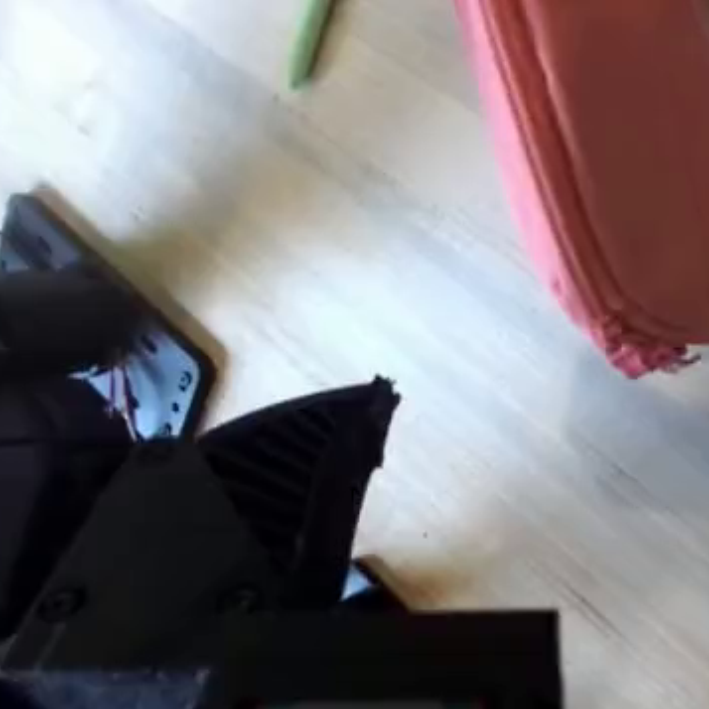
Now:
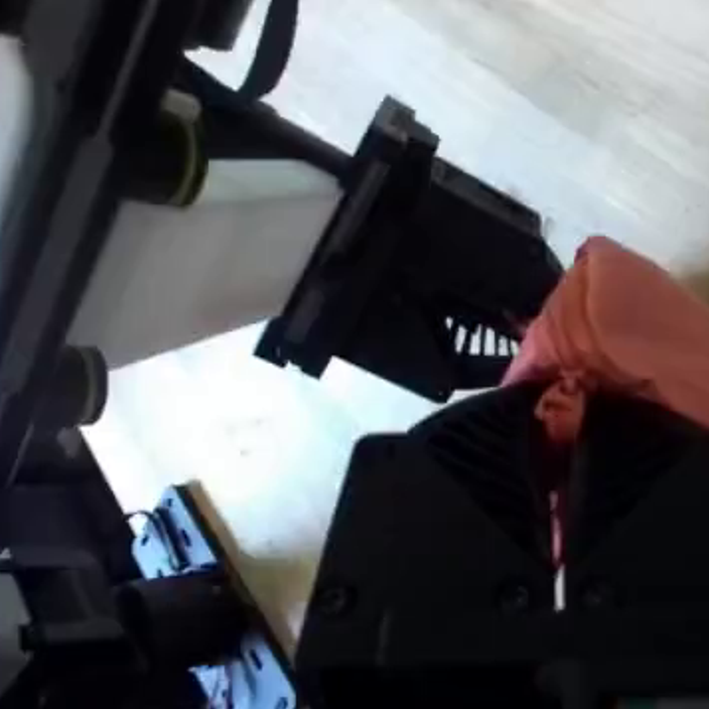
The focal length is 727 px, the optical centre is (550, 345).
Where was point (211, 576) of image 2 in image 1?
[78, 270]
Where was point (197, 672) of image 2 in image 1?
[86, 378]
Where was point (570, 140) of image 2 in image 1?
out of view
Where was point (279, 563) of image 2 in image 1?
[151, 236]
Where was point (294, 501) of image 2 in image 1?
[150, 160]
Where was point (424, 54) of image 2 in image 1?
out of view
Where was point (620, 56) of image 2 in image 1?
out of view
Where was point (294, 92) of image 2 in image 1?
out of view
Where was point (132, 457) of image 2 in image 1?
out of view
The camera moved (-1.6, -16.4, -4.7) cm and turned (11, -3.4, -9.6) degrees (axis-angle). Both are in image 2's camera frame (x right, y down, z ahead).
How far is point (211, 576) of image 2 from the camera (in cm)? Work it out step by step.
In image 1: (78, 270)
Lens distortion: small
Corrected for the turn = (78, 270) rotated by (-11, 3.4, 9.6) degrees = (148, 339)
Disparity in y = 339 - 576 = -237 px
Pixels from centre = 339 - 345 = -6 px
Depth = (focal length * move down - pixels from centre * move ahead) / disparity = (727 * (-16.4) - (-6) * (-4.7)) / (-237) = (-11922.8 - 28.2) / (-237) = -11951 / (-237) = 50.4 cm
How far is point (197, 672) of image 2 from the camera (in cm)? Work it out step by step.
In image 1: (86, 378)
Lens distortion: small
Corrected for the turn = (86, 378) rotated by (-11, 3.4, 9.6) degrees = (127, 442)
Disparity in y = 442 - 672 = -230 px
Pixels from centre = 442 - 345 = 97 px
Depth = (focal length * move down - pixels from centre * move ahead) / disparity = (727 * (-16.4) - 97 * (-4.7)) / (-230) = (-11922.8 - (-455.9)) / (-230) = -11466.9 / (-230) = 49.9 cm
